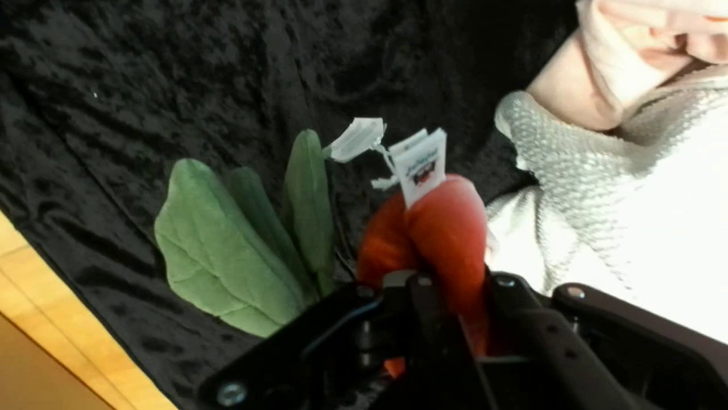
Camera-to-point at (182, 17) range in mm? Reply in plain English.
Along the camera's viewing axis, the point at (182, 17) is 263 millimetres out.
Distance of the point at (71, 168) from the lens in mm? Reply in plain English.
Along the camera's viewing axis, the point at (71, 168) is 313 millimetres out.
Need to know the nearer one: the point at (666, 121) or the point at (501, 124). Reply in plain English.
When the point at (666, 121) and the point at (501, 124) are compared by distance to the camera, the closer is the point at (666, 121).
camera to the point at (494, 136) distance pls
I need it in mm. Reply in plain English.
The distance from the camera to the point at (494, 136) is 288 millimetres.
Quick one: depth of the point at (257, 159) in mm? Reply in plain English.
The point at (257, 159) is at a depth of 304 millimetres.
Estimate the distance from the camera to the point at (222, 328). I need it in mm. Reply in plain English.
The point at (222, 328) is at a depth of 372 millimetres.
I'm wondering how far the point at (501, 124) is from the point at (182, 17). I need it in mm. Reply in plain English.
The point at (501, 124) lies at a distance from the point at (182, 17) of about 212 millimetres.
